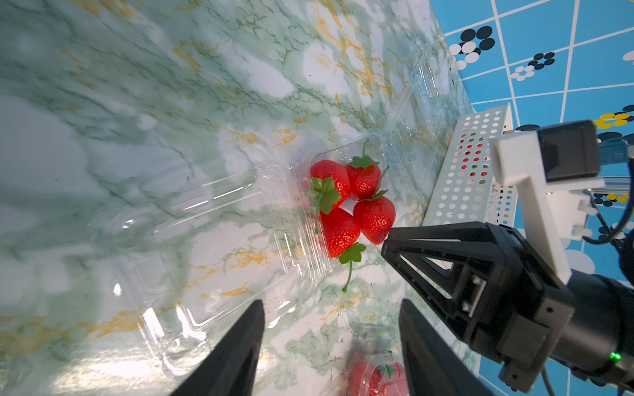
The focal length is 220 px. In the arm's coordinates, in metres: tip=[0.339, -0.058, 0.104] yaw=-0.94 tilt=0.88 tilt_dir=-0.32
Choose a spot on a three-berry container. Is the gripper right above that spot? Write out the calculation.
Three-berry container: pixel (221, 244)
Going straight down, the gripper lands at: (239, 261)
Error right in the image ≈ -0.013 m
Error up in the image ≈ 0.013 m
Image right, in the arm's axes = (cos(yaw), sin(yaw)) = (cos(-0.94), sin(-0.94)) = (0.590, -0.808)
Image up, in the arm's axes = (-sin(yaw), cos(yaw)) = (0.808, 0.590)
Move = error right · image right + error up · image up = -0.013 · (0.590, -0.808) + 0.013 · (0.808, 0.590) = (0.003, 0.018) m
Target = tip + move = (0.339, -0.058) + (0.003, 0.018) = (0.342, -0.040) m
Distance to move = √(0.003² + 0.018²) = 0.018 m
Lined up (within 0.02 m)? 0.018 < 0.02, so yes
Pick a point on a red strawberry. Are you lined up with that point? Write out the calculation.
Red strawberry: pixel (375, 213)
Going straight down, the gripper lands at: (239, 261)
Error right in the image ≈ 0.101 m
Error up in the image ≈ 0.026 m
Image right, in the arm's axes = (cos(yaw), sin(yaw)) = (cos(-0.94), sin(-0.94)) = (0.590, -0.808)
Image up, in the arm's axes = (-sin(yaw), cos(yaw)) = (0.808, 0.590)
Move = error right · image right + error up · image up = 0.101 · (0.590, -0.808) + 0.026 · (0.808, 0.590) = (0.081, -0.066) m
Target = tip + move = (0.339, -0.058) + (0.081, -0.066) = (0.420, -0.124) m
Distance to move = √(0.081² + (-0.066)²) = 0.104 m
Lined up (within 0.02 m)? 0.104 ≥ 0.02, so no
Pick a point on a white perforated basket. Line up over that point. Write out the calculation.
White perforated basket: pixel (467, 197)
Going straight down, the gripper lands at: (239, 261)
Error right in the image ≈ 0.318 m
Error up in the image ≈ 0.032 m
Image right, in the arm's axes = (cos(yaw), sin(yaw)) = (cos(-0.94), sin(-0.94)) = (0.590, -0.808)
Image up, in the arm's axes = (-sin(yaw), cos(yaw)) = (0.808, 0.590)
Move = error right · image right + error up · image up = 0.318 · (0.590, -0.808) + 0.032 · (0.808, 0.590) = (0.213, -0.238) m
Target = tip + move = (0.339, -0.058) + (0.213, -0.238) = (0.552, -0.296) m
Distance to move = √(0.213² + (-0.238)²) = 0.319 m
Lined up already (within 0.02 m)? 0.319 ≥ 0.02, so no
